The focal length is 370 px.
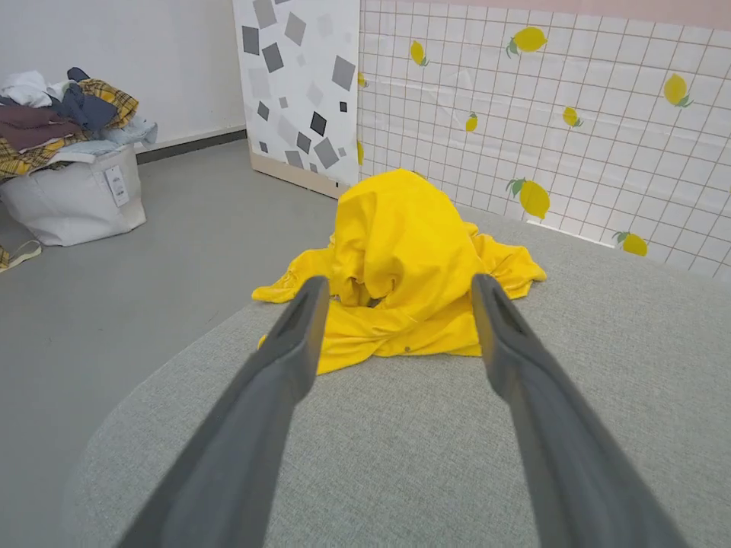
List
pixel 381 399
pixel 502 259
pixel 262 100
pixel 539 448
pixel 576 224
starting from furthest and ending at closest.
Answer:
pixel 262 100 → pixel 576 224 → pixel 502 259 → pixel 381 399 → pixel 539 448

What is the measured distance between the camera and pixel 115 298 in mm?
929

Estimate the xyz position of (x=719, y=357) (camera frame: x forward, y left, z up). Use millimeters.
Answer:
(279, -288, -69)

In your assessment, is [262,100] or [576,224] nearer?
[576,224]

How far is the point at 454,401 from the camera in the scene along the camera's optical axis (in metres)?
0.254

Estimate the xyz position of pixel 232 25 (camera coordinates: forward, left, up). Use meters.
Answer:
(1.600, 0.585, 1.095)

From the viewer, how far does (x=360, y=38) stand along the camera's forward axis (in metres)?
1.013

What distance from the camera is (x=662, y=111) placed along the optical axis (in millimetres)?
703

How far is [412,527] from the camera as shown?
0.197 meters

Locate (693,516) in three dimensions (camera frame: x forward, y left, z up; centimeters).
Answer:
(18.8, -18.0, -13.4)

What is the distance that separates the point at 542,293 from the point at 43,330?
1.010m

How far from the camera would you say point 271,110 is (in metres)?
1.333

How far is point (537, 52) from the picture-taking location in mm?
784

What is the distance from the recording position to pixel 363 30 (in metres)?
0.997

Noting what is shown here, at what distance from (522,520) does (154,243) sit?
3.957ft

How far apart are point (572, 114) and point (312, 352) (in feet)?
3.085

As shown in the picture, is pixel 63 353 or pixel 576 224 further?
pixel 576 224

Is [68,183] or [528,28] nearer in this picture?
[528,28]

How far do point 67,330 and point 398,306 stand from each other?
34.69 inches

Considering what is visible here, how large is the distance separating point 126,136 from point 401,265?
44.47 inches

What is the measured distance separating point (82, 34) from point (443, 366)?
66.30 inches

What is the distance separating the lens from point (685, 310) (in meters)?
0.331

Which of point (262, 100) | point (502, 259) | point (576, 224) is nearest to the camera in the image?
point (502, 259)
